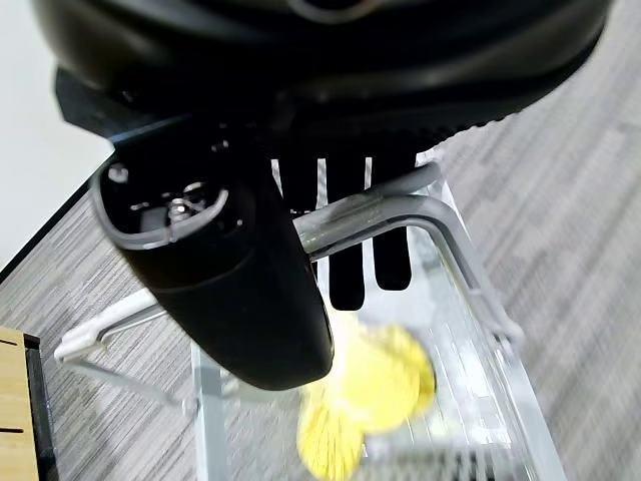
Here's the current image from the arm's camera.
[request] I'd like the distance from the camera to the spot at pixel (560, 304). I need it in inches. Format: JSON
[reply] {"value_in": 22.2}
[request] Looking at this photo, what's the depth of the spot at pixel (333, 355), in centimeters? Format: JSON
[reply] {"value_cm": 8.6}
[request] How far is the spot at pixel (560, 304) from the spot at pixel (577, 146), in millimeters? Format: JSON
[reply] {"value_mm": 388}
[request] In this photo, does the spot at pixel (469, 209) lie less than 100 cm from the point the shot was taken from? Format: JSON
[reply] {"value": true}
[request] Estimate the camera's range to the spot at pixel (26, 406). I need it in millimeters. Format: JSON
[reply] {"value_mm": 1021}
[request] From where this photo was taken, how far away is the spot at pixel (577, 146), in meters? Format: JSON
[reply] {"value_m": 0.692}
